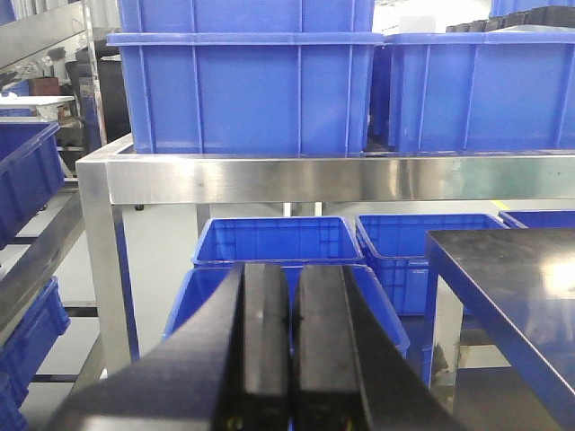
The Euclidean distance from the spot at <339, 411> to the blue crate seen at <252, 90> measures 55.3 cm.
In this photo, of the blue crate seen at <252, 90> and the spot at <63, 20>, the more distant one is the spot at <63, 20>.
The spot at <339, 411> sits 7.3 cm from the camera.
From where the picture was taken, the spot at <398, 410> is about 6.5 cm away.
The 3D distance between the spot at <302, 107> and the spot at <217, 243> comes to 81.6 cm.
